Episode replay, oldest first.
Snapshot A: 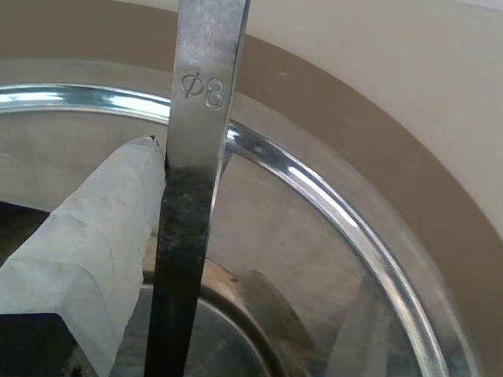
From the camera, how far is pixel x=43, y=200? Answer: 15.5 centimeters
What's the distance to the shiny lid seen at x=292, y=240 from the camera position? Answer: 16.4 centimeters
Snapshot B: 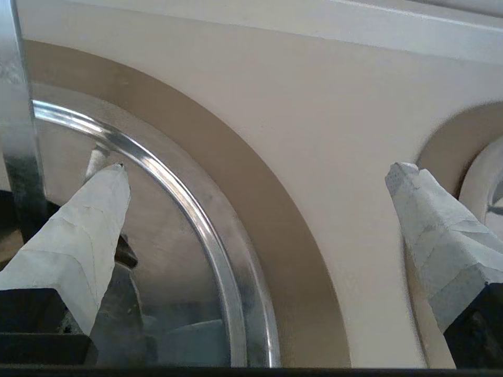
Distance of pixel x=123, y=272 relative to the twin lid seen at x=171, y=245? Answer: 2.3 centimeters
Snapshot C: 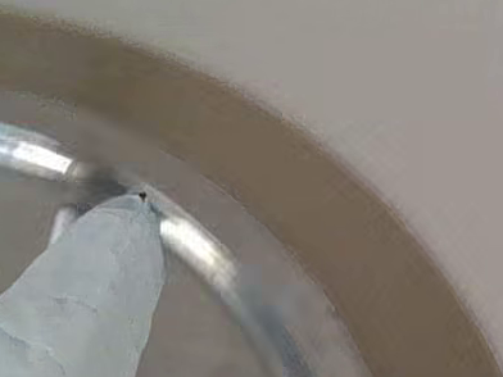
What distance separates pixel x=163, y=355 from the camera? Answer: 20.3 centimeters
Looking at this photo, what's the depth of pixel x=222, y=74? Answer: 25.4 centimeters
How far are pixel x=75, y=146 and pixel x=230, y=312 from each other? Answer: 6.1 centimeters
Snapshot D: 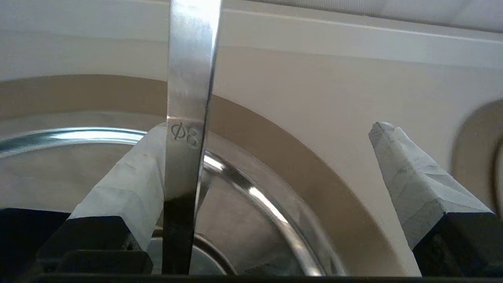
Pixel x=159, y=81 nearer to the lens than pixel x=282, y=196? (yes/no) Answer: no
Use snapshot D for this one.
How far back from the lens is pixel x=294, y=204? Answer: 13.6 centimeters
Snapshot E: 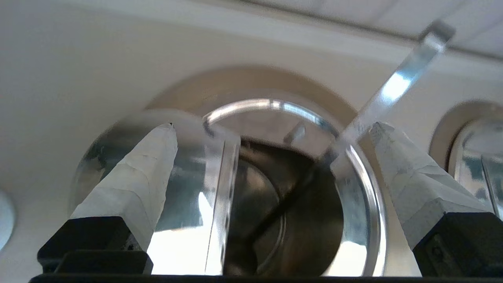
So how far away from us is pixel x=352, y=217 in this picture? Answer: 26.8 centimeters
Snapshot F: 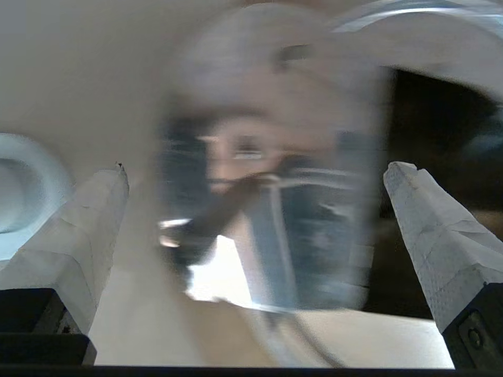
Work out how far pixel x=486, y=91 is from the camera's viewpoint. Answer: 21.2 centimeters
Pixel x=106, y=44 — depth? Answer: 18.1 centimeters
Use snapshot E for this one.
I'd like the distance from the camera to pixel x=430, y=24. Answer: 31.5 centimeters
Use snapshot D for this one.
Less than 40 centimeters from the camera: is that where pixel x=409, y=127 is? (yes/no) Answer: yes
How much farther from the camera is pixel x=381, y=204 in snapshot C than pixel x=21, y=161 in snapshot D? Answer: 10.4 centimeters
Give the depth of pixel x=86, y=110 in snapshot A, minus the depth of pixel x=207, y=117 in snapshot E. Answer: -7.6 centimeters
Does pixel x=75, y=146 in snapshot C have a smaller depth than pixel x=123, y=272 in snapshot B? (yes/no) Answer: no
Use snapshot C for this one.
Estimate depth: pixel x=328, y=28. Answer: 26.6 centimeters
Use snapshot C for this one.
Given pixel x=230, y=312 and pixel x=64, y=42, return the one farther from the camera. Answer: pixel x=64, y=42
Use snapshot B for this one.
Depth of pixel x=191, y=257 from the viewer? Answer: 15.0 centimeters
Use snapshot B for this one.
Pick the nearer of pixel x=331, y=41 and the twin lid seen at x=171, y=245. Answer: the twin lid seen at x=171, y=245
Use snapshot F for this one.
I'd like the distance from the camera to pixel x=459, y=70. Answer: 21.1 centimeters
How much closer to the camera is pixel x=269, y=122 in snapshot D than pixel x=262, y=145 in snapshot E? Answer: 9.1 centimeters
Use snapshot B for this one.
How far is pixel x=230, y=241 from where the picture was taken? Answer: 15.5 centimeters
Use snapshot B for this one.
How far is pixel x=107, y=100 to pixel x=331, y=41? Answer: 16.2 centimeters
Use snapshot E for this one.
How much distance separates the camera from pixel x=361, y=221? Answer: 26.7 centimeters
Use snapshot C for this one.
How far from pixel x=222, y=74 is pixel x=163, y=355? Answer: 9.0 centimeters
